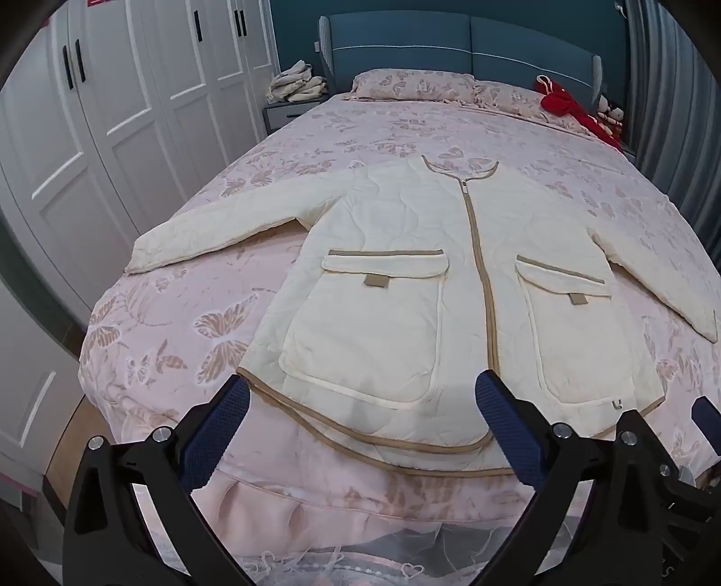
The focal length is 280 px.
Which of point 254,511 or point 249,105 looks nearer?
point 254,511

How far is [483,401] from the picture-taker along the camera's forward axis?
3.82 inches

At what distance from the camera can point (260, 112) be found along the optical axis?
1.560 meters

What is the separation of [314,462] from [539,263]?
37.3cm

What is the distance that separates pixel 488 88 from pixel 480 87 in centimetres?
4.3

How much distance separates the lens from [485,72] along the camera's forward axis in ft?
3.865

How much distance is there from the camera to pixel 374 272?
338 millimetres

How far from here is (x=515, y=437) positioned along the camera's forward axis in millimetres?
69

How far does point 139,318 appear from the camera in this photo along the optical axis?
13.21 inches

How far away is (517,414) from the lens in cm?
7.2

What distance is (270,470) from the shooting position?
0.698ft

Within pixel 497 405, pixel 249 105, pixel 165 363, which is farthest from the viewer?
pixel 249 105

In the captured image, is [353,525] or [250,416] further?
[250,416]

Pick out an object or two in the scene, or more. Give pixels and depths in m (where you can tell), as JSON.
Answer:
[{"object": "red garment", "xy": [567, 106]}, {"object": "bed", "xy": [180, 316], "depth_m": 0.336}, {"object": "cream quilted jacket", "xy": [405, 252], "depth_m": 0.365}, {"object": "nightstand", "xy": [291, 112], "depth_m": 1.549}]

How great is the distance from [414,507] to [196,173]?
5.126 ft

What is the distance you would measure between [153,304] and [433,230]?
0.455m

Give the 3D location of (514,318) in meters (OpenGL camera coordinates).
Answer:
(0.174, -0.029, -0.279)

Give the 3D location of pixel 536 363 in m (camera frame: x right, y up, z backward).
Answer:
(0.182, -0.072, -0.239)
